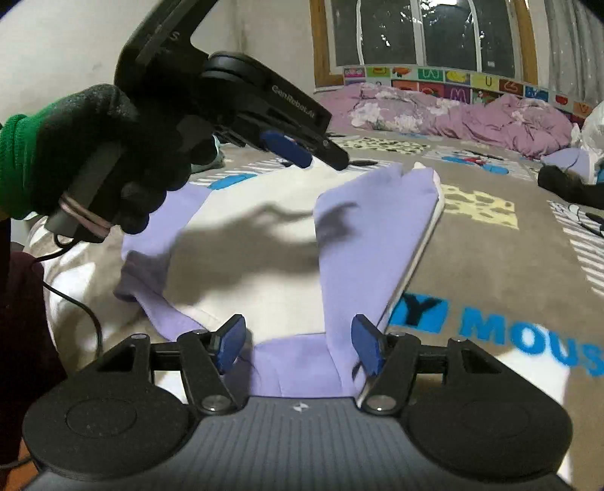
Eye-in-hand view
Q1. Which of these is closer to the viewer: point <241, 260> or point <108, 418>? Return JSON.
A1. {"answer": "point <108, 418>"}

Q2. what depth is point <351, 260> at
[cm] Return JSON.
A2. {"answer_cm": 19.8}

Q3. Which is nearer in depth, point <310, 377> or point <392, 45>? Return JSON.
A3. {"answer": "point <310, 377>"}

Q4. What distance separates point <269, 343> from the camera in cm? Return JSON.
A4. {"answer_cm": 15.0}

